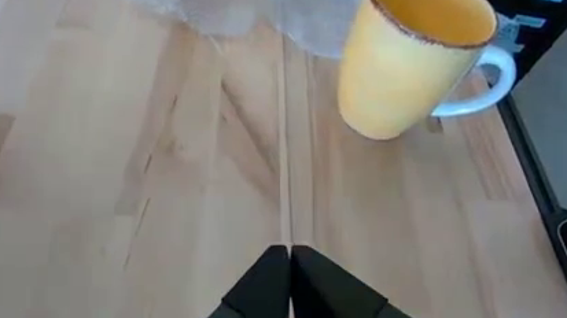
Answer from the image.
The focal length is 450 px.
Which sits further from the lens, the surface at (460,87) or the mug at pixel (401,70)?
the surface at (460,87)

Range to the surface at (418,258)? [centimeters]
approximately 29.8 cm

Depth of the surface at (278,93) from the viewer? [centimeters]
approximately 36.3 cm

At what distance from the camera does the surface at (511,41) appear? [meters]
approximately 0.691 m

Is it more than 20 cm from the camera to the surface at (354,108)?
yes

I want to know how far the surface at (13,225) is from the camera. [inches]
approximately 9.6 in

